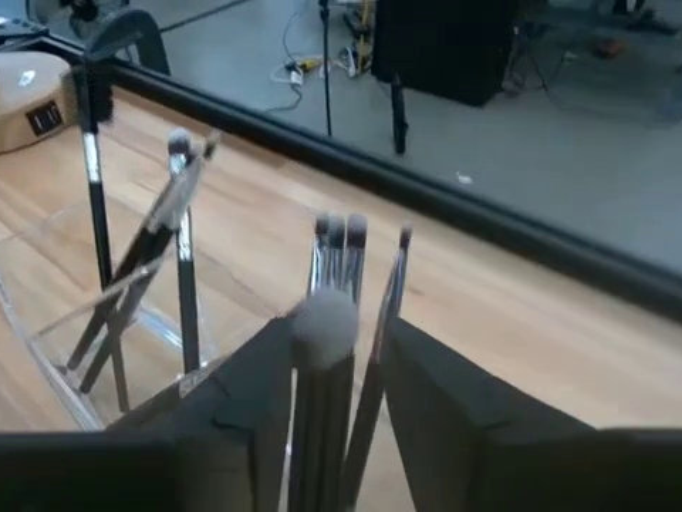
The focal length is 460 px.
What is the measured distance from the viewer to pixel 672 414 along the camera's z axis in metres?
0.230

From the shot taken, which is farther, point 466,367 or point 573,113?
point 573,113

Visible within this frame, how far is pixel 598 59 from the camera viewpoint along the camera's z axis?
8.504 feet

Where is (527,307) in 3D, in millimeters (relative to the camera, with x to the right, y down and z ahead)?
(105, 29, 272)

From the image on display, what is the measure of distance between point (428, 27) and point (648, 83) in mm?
1166

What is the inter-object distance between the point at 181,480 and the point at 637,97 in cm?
275.3

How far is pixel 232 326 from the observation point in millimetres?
249

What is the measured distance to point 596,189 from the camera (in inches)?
69.65

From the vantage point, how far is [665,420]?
0.748ft

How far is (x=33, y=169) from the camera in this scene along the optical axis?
0.340m

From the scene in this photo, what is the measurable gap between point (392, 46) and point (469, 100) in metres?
0.439

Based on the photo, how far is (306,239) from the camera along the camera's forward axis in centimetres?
30.2

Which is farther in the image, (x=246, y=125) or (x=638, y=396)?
(x=246, y=125)

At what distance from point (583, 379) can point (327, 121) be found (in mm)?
1929

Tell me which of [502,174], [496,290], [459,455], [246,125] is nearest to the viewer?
[459,455]

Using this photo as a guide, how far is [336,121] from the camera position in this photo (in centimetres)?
206.5

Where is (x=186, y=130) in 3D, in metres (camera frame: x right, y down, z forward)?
(-0.135, -0.110, 0.392)
